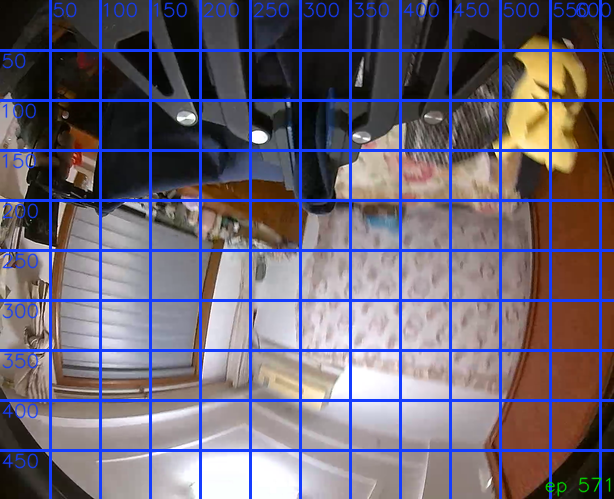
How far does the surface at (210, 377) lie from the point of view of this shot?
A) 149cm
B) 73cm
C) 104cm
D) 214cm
D
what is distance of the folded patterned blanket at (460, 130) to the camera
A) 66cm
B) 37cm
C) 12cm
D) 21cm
B
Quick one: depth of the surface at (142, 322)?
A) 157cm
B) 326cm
A
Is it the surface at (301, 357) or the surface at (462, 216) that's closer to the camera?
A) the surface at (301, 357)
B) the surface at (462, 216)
B
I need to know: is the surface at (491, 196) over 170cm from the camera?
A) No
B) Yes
A
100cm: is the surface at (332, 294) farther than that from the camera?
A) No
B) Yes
B
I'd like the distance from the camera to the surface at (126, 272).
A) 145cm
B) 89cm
A
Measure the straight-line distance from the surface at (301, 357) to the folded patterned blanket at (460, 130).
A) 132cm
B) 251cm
B
